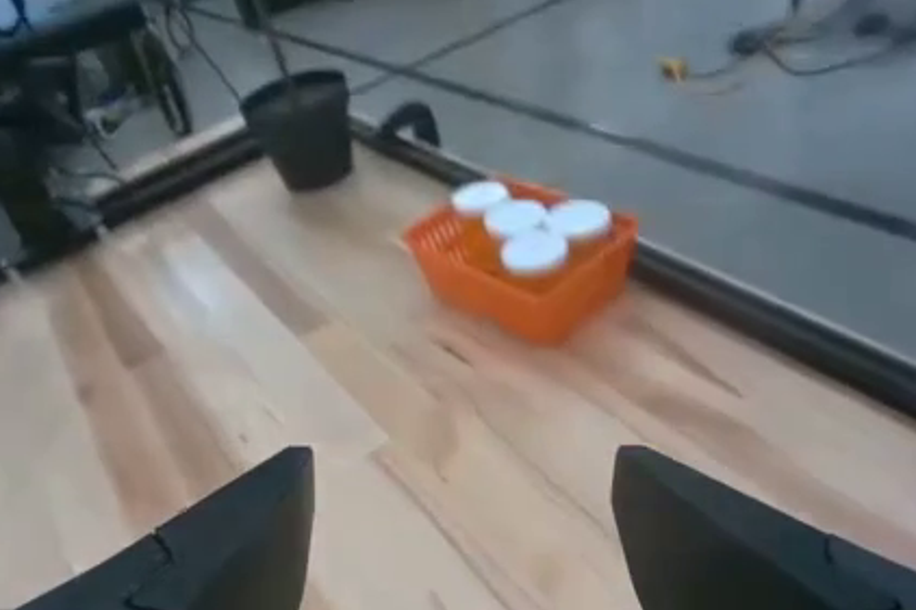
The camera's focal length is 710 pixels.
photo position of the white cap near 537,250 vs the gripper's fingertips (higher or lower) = higher
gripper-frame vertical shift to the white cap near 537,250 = 0.049 meters down
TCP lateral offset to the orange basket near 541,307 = 0.084 meters to the right
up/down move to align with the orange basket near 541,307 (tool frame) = 0.081 meters down
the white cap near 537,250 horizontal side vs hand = right
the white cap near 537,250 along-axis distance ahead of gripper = 0.378 meters
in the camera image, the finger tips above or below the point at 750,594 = above
